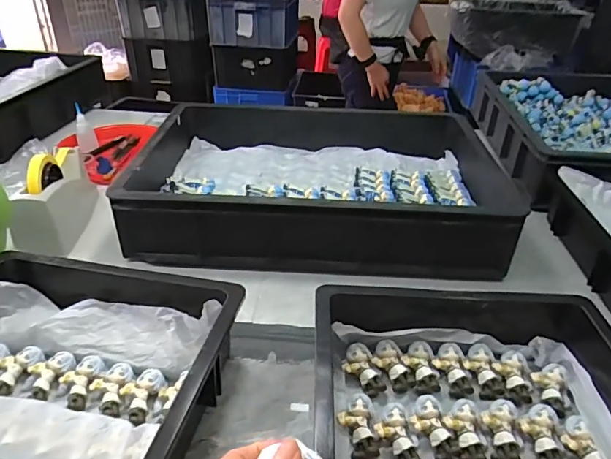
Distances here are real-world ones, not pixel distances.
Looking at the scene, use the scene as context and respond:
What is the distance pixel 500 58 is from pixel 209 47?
131.1 cm

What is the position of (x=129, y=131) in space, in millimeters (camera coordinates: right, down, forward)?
(-398, -221, 1049)

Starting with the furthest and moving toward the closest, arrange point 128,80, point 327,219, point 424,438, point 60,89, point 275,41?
point 128,80 > point 275,41 > point 60,89 > point 327,219 > point 424,438

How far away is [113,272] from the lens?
54.4cm

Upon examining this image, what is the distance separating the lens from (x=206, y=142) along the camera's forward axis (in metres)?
0.954

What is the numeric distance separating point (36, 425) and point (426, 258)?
0.527 meters

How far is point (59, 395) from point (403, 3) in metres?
1.522

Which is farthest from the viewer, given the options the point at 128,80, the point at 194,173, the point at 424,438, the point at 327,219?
the point at 128,80

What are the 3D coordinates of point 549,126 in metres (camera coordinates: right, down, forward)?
(0.506, -0.214, 0.959)

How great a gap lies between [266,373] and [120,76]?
2.385 metres

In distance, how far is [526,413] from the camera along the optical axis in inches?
18.66

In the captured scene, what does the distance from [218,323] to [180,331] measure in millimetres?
66

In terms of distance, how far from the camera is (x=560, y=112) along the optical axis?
1011mm

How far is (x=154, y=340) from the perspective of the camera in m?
0.507

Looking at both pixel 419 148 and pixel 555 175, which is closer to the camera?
pixel 555 175

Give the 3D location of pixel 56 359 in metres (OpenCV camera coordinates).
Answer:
(-0.265, 0.139, 0.494)

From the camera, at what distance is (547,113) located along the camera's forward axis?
3.306 ft

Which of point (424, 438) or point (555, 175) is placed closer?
point (424, 438)

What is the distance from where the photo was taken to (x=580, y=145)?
2.921ft

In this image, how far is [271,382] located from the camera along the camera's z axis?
520 millimetres

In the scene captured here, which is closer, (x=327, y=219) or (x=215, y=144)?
(x=327, y=219)

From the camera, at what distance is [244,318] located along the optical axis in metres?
0.607

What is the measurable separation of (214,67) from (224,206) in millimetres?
1765
